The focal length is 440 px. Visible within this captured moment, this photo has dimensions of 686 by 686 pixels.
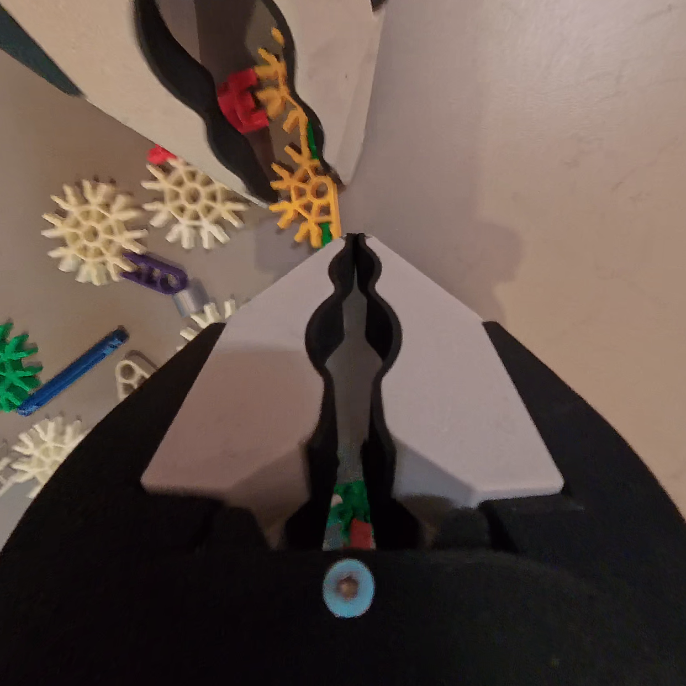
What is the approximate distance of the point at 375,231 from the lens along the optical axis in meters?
0.155

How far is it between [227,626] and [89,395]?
16.4 cm

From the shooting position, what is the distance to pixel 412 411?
7.7cm

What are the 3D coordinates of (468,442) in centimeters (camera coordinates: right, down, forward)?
(2.0, 1.5, 7.3)

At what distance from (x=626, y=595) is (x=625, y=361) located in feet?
0.406

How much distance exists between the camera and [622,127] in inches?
5.33

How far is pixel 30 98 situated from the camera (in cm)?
15.6

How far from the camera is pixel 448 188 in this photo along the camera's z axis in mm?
148

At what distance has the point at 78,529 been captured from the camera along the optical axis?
63 mm

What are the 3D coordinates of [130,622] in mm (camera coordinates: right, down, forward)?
(-22, 28, 52)

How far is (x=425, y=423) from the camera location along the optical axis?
0.247 ft

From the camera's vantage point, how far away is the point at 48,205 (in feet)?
0.549

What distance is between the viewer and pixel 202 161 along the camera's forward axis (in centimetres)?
11.8

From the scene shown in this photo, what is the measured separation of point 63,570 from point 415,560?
0.140 ft

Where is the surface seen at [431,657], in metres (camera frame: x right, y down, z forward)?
(0.009, 0.030, 0.049)
